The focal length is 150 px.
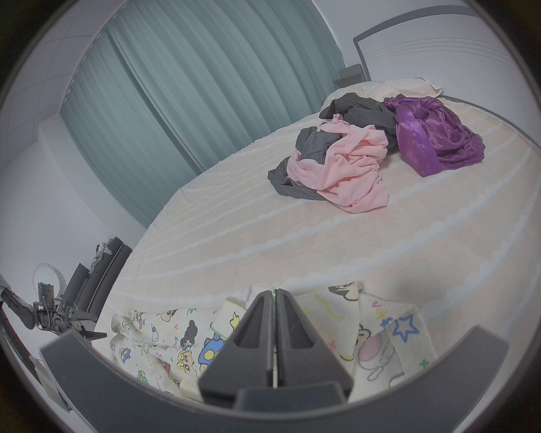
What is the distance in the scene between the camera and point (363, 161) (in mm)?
202

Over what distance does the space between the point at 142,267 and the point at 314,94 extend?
5.750ft

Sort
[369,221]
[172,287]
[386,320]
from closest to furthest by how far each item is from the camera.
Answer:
[386,320] → [369,221] → [172,287]

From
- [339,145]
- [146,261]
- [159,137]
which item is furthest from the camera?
[159,137]

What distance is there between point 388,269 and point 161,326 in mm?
380

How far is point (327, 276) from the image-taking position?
0.519 feet

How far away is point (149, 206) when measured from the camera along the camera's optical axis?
171.1 cm

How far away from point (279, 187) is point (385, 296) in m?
0.274

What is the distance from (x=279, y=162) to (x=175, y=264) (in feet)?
1.463

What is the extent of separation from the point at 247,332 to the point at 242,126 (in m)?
1.482

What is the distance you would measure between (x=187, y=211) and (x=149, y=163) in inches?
54.70

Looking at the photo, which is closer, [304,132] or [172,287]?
[172,287]

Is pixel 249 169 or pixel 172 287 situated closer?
pixel 172 287

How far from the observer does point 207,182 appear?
814 mm

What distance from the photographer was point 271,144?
2.373ft

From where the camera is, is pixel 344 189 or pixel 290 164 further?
pixel 290 164

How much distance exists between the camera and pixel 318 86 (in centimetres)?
105.3

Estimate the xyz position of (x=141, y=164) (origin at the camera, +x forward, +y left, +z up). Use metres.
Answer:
(1.327, 1.537, 0.616)

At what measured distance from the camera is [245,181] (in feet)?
1.651

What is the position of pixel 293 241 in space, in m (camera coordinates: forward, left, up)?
(0.222, -0.036, -0.038)

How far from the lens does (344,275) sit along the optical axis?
0.148 metres

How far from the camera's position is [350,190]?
0.620 ft

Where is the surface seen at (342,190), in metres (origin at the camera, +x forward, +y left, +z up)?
(0.194, -0.103, 0.037)
